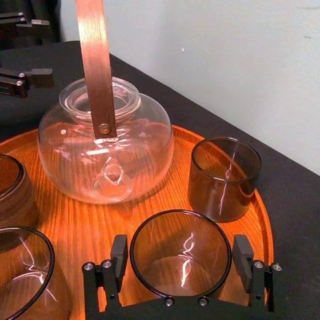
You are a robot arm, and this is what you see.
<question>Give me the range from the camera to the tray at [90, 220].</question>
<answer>about 26.0 cm</answer>
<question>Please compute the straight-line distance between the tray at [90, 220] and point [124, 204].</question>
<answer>about 3.8 cm</answer>
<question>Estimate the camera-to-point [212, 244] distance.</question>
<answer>about 18.4 cm</answer>
